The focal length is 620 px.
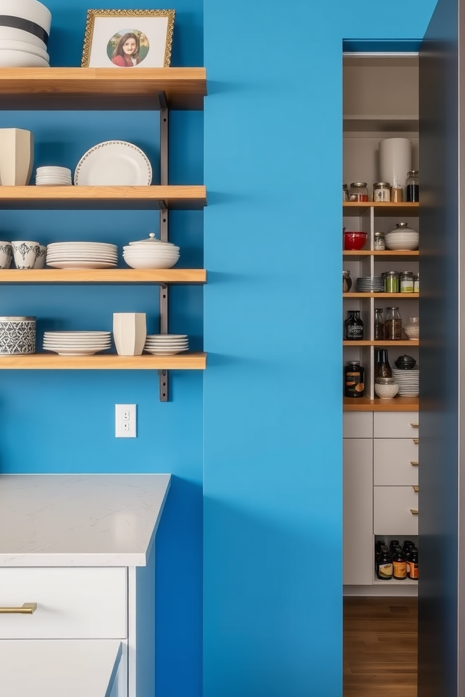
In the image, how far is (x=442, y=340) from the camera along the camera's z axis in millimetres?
1687

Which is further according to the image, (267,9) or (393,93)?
(393,93)

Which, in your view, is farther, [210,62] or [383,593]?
[383,593]

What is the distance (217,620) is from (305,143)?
1.49 m

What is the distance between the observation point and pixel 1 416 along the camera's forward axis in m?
2.02

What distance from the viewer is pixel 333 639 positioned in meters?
1.92

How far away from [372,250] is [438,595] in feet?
6.63

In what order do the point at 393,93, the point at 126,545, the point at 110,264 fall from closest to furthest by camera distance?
1. the point at 126,545
2. the point at 110,264
3. the point at 393,93

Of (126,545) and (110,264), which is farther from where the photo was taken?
(110,264)

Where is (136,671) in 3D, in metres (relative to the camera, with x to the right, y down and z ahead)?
(-0.22, 0.74, 1.43)

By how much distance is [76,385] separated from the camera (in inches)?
79.9

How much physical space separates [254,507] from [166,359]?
1.79 ft

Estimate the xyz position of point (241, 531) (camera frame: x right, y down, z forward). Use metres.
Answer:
(0.03, 0.56, 1.92)

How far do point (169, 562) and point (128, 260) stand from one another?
100 centimetres

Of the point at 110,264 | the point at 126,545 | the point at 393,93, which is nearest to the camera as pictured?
the point at 126,545

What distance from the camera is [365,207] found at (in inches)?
132

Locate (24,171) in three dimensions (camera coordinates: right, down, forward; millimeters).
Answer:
(-621, -529, 1814)

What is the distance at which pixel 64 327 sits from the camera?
6.62 feet

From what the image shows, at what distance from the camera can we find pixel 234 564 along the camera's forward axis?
1915 mm

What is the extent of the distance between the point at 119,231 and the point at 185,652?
1.40 metres

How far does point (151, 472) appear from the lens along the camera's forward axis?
2044 millimetres

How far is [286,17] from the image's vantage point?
6.04ft

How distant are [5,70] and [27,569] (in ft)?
4.33
